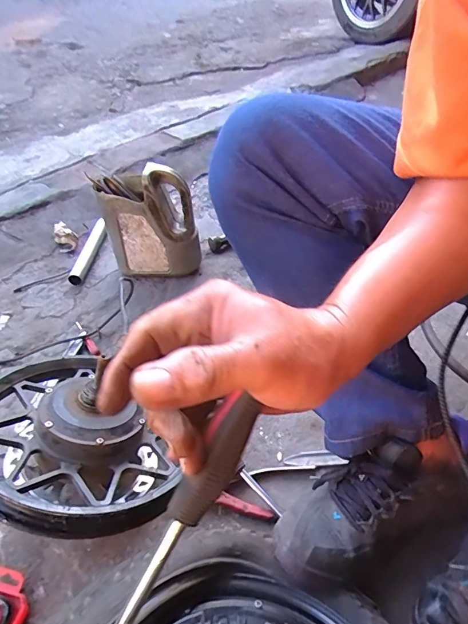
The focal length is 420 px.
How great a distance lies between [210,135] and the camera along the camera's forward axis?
121.0 cm

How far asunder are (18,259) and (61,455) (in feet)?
1.780

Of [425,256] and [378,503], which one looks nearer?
[425,256]

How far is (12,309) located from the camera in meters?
0.755

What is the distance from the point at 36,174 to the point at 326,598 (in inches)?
40.95

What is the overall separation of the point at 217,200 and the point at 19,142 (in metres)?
1.070

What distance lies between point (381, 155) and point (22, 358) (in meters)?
0.610

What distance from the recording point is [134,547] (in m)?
0.487

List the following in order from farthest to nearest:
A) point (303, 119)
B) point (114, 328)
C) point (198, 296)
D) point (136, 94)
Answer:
point (136, 94) → point (114, 328) → point (303, 119) → point (198, 296)

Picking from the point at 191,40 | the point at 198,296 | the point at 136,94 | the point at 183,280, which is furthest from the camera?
the point at 191,40

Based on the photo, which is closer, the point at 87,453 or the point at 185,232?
the point at 87,453

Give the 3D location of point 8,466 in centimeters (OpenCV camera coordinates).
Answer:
(-26.5, 18.1, 49.0)

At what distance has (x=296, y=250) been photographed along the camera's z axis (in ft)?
1.197

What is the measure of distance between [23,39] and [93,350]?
2.140 m

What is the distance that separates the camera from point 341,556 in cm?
40.9

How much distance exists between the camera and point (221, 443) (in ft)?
0.721

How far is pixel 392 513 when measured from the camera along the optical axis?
1.366 feet

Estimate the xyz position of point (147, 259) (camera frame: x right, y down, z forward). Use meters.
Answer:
(-0.164, -0.100, 0.787)

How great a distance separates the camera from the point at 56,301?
2.539ft

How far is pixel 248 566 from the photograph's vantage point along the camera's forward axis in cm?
41.9

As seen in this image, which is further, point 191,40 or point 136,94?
point 191,40

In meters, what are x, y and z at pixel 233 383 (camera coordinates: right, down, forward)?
(0.000, 0.032, 0.187)

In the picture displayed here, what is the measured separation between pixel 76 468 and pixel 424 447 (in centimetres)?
36.1
